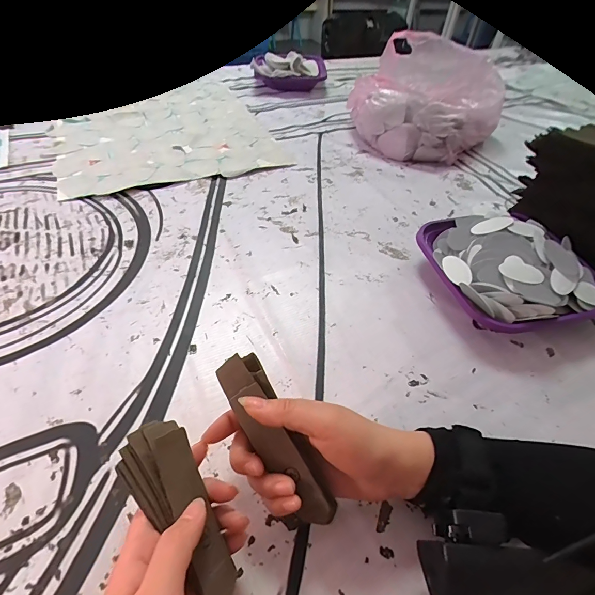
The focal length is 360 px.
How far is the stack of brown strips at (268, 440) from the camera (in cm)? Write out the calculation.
Edge pixels: (235, 354), (319, 524)
Actual size ~ 13.4 cm
Size in the image = sqrt((319 - 235)**2 + (524 - 354)**2) = 190 px
Distance = focal length * actual size / size in the image = 360 * 13.4 / 190 = 25.4 cm
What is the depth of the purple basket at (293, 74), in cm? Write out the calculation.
Edge pixels: (253, 71), (326, 71)
Actual size ~ 18.9 cm
Size in the image = 326 - 253 = 73 px
Distance = focal length * actual size / size in the image = 360 * 18.9 / 73 = 93.2 cm
